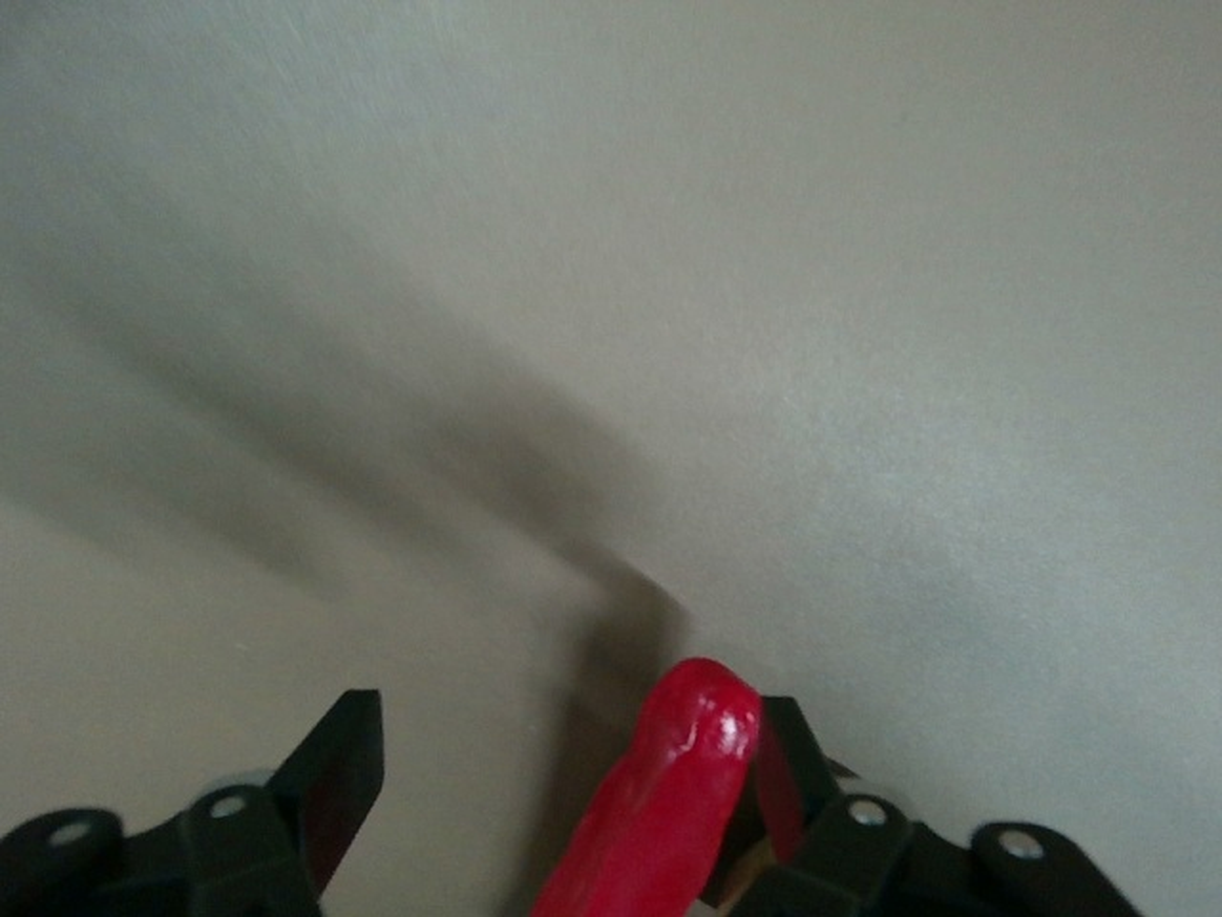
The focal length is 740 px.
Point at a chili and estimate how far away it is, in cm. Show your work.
Location: (657, 805)
Endpoints: (606, 779), (722, 843)
Size in pixels = √((722 − 606)² + (843 − 779)²) = 132 px
Real size ≈ 3.5 cm
Distance from the camera = focal length × real size ÷ size in pixels = 740 × 3.5 ÷ 132 = 19.6 cm
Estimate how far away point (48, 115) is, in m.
0.172
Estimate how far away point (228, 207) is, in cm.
18.0
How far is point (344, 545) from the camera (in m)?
0.202
